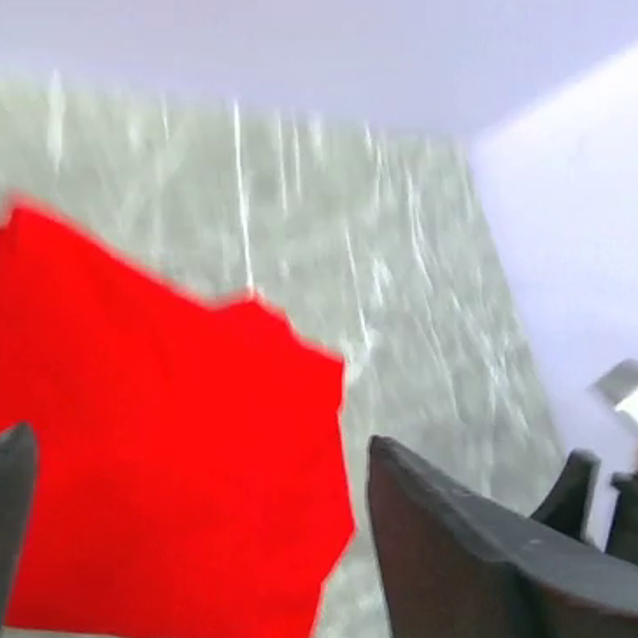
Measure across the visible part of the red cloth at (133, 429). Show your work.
Physical size ≈ 20.9 cm
Endpoints: (49, 630), (189, 297)
Apparent size = √((189 − 49)² + (630 − 297)²) = 361 px
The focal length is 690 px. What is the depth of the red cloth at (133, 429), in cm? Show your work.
Depth = focal length × physical size / apparent size = 690 × 20.9 / 361 = 39.9 cm
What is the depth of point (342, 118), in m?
0.612
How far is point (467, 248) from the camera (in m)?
0.689
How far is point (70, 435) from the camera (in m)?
0.364
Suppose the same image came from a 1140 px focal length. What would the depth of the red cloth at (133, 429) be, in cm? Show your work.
Depth = focal length × physical size / apparent size = 1140 × 20.9 / 361 = 66.0 cm
